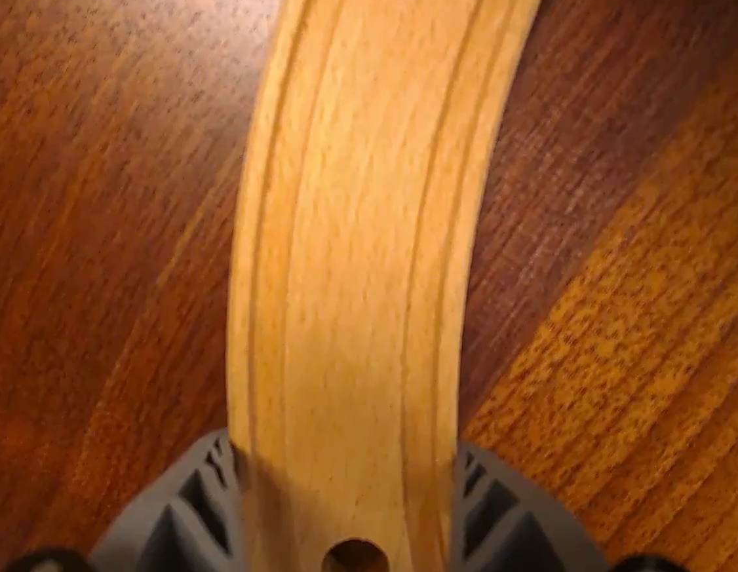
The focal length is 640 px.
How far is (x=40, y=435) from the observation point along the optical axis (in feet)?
0.397

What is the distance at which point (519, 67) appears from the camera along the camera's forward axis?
0.374ft

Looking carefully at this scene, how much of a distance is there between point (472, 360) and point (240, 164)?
5.7 centimetres

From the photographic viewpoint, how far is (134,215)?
0.379 feet

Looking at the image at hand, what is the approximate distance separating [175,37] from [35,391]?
0.240ft

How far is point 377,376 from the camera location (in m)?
0.111

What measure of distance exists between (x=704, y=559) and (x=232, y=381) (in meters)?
0.105

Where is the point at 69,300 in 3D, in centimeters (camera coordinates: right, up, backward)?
(-5.7, -0.3, -11.7)

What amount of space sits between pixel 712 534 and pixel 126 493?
12.1 cm

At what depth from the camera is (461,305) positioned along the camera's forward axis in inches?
4.36

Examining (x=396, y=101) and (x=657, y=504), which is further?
(x=657, y=504)

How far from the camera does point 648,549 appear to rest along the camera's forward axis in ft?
0.417

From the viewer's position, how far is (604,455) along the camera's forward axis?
124mm

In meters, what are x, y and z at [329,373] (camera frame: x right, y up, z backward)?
(-0.007, -0.015, -0.110)

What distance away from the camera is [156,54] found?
11.2 centimetres

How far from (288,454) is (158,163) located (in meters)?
0.058

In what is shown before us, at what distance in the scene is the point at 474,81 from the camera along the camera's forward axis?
0.105 m

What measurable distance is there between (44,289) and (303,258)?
0.171 ft

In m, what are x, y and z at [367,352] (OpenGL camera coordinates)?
(0.000, -0.012, -0.110)
